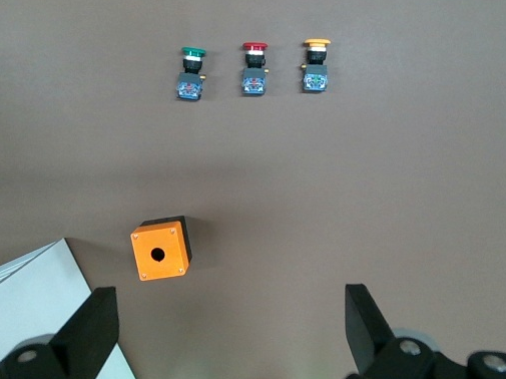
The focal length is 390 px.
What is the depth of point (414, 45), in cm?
60.1
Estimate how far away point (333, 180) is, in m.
0.633
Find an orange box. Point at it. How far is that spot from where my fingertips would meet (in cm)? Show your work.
Where the fingertips would meet: pixel (231, 292), depth ≈ 16.4 cm
Orange box: pixel (159, 242), depth ≈ 59.0 cm
Forward = object depth - fingertip depth = 59.0 - 16.4 = 42.6 cm
Right of the fingertips ≈ -13.7 cm
Down from the fingertips ≈ 7.9 cm
Straight-line distance = √(forward² + right² + down²) = √(42.6² + (-13.7)² + 7.9²) = 45.4 cm
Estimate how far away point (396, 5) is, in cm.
59.3
